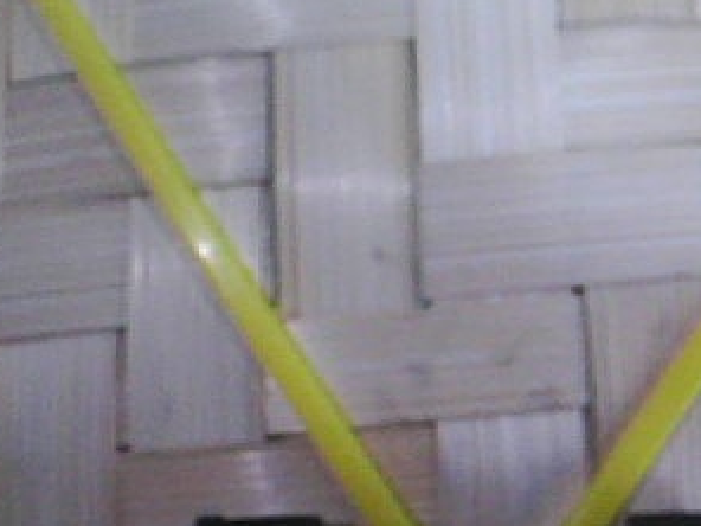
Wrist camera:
What's the distance from my viewpoint to the spot at (616,375)?
[1] 13 centimetres
[2] 9 centimetres
1
Can you tell if the spot at (560,498) is more than 20 centimetres away from the camera?
[1] No
[2] Yes
1
How far is the spot at (325,292) from where the picture was taken?
[1] 13 centimetres
[2] 107 centimetres
[3] 53 centimetres
[4] 26 centimetres
1
Tell me how far into the scene the spot at (126,460) sits, measured from the camera.
[1] 25 centimetres
[2] 47 centimetres
[3] 87 centimetres
[4] 13 centimetres
4
Length of the straight line joining the spot at (415,48) and the spot at (529,453)?
[1] 2 centimetres
[2] 3 centimetres
[3] 5 centimetres
3
In this picture, how far from the camera is the spot at (358,105)?
[1] 22 centimetres
[2] 13 centimetres
2
Camera distance of the spot at (415,48)?
[1] 9 centimetres
[2] 13 centimetres
[3] 19 centimetres
[4] 28 centimetres
2
